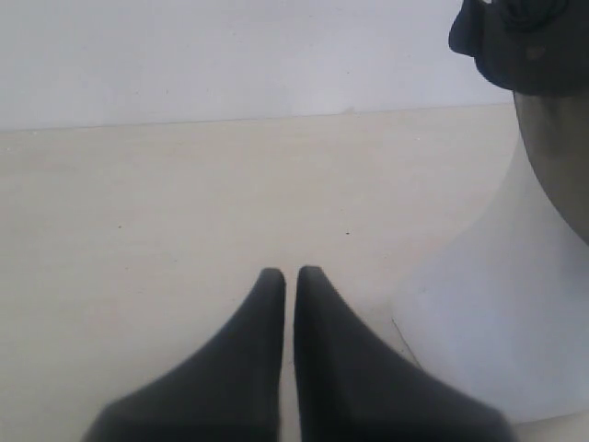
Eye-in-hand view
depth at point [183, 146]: 56.3 cm
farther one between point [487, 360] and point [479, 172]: point [479, 172]
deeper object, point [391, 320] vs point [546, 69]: point [391, 320]
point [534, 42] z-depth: 18.0 cm
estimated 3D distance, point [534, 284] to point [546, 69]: 14.6 cm
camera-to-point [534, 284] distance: 27.4 cm
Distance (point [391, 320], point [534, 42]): 26.3 cm
